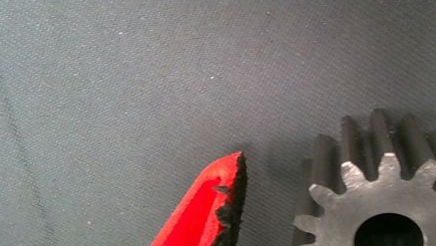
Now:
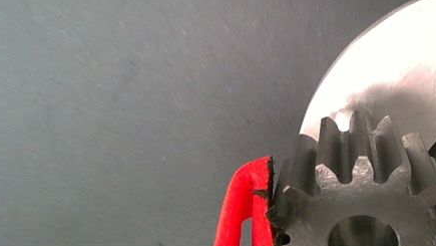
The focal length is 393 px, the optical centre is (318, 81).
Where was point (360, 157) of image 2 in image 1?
on the gripper
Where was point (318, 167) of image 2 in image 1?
on the gripper
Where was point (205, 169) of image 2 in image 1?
out of view
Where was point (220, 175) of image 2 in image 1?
out of view
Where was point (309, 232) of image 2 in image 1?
moved
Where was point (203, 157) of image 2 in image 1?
out of view
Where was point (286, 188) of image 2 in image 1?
on the gripper
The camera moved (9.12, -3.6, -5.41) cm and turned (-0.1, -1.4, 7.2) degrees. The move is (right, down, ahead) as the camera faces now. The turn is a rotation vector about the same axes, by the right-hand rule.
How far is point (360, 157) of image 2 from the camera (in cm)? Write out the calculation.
Match in image 1: it moves with the camera, so can't triangulate
Depth by eye ≈ 7.6 cm
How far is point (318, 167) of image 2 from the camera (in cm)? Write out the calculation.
Match in image 1: it moves with the camera, so can't triangulate
Depth by eye ≈ 7.7 cm
